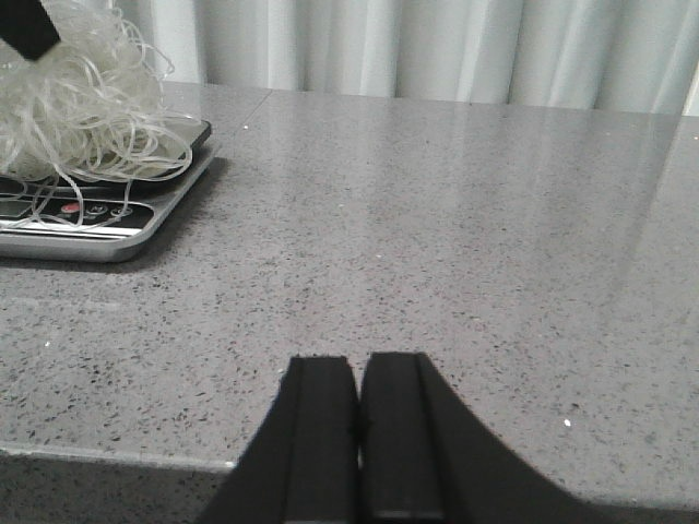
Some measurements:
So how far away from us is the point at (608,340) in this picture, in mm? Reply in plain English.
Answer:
The point at (608,340) lies at roughly 286 mm from the camera.
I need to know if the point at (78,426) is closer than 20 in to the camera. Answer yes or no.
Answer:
Yes
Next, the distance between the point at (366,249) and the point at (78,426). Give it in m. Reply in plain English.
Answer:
The distance separating the point at (366,249) and the point at (78,426) is roughly 0.200 m.
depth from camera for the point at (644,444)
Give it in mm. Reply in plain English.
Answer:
The point at (644,444) sits 222 mm from the camera.
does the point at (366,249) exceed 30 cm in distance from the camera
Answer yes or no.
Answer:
Yes
